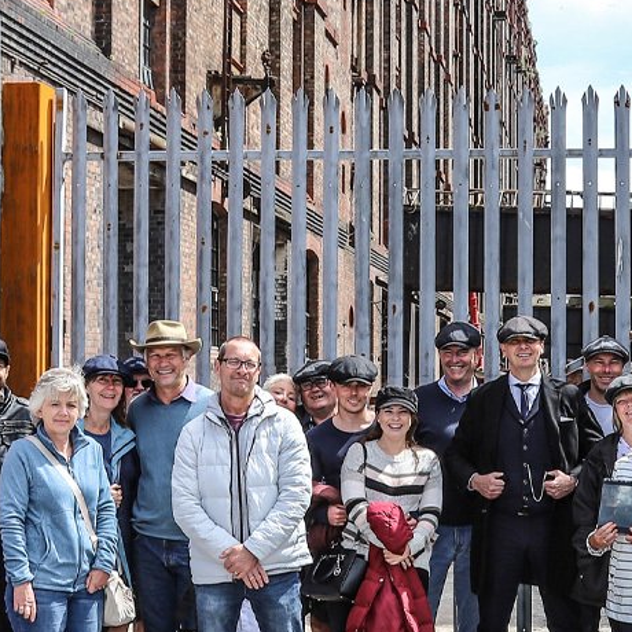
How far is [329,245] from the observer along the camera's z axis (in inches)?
329

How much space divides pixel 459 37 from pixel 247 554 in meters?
49.4

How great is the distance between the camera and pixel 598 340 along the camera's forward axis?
7867 mm

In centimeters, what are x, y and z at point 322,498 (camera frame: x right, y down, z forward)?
(2, 82, 727)

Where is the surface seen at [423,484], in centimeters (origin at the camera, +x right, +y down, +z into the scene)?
(48, 75, 720)

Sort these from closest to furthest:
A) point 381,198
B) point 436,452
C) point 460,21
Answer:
point 436,452 < point 381,198 < point 460,21

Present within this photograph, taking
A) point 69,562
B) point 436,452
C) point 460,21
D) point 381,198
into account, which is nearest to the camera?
point 69,562

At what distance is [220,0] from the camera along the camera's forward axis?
24.3 meters

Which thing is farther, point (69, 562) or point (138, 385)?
point (138, 385)

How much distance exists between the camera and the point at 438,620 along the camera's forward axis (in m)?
11.6

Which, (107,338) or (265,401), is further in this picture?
(107,338)

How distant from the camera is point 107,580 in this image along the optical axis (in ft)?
21.3

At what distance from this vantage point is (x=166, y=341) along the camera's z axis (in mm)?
7031

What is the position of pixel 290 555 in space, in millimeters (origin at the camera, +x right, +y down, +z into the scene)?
(-104, 955, 6425)

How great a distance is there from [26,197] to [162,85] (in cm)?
1310

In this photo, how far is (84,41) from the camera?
17573mm

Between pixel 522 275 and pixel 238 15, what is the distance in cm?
1817

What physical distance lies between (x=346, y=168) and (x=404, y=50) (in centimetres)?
1309

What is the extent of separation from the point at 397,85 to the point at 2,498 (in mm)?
34840

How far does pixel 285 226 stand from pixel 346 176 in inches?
270

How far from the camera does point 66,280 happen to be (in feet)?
49.1

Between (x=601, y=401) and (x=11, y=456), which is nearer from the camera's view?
(x=11, y=456)

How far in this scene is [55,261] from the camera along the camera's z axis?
334 inches
